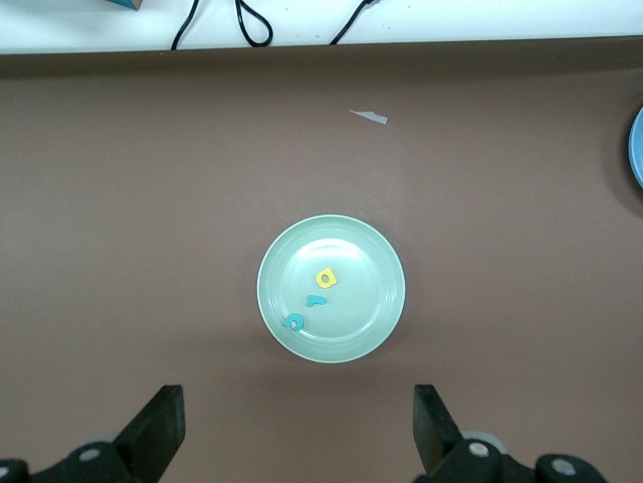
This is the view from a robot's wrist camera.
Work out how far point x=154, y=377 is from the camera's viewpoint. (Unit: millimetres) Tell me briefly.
Estimated at 541 millimetres.

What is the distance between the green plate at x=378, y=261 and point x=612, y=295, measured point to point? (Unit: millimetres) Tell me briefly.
Around 335 millimetres, point to point.

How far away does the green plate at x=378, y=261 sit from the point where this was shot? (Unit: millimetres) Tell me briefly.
Looks like 532 millimetres.

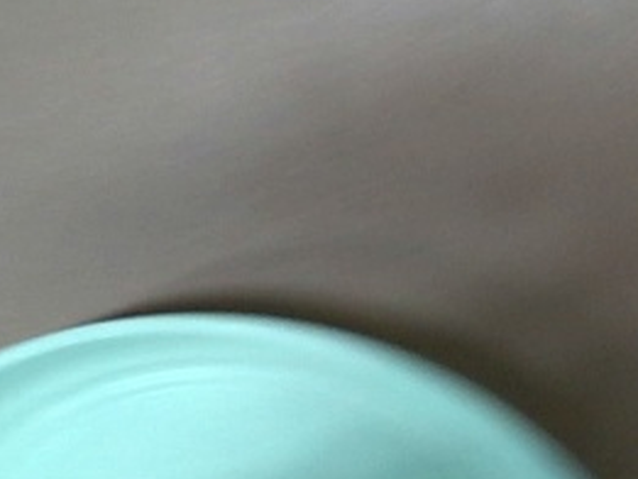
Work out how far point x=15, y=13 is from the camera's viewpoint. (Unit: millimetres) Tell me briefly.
Estimated at 205 millimetres.

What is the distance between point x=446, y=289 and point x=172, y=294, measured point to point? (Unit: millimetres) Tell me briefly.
Around 58 millimetres, point to point.

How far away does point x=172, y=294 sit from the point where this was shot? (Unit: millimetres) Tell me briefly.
Looks like 210 millimetres.

